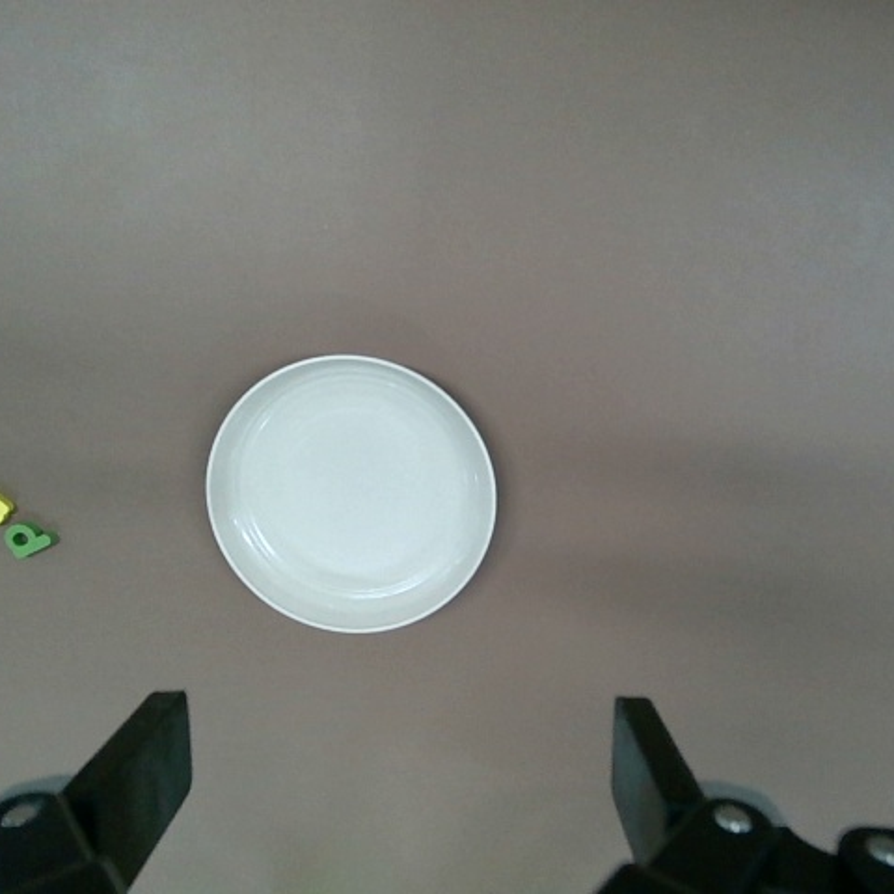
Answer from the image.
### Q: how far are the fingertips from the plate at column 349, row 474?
approximately 13.9 inches

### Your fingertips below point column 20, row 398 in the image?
yes

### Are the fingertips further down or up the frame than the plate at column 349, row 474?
down

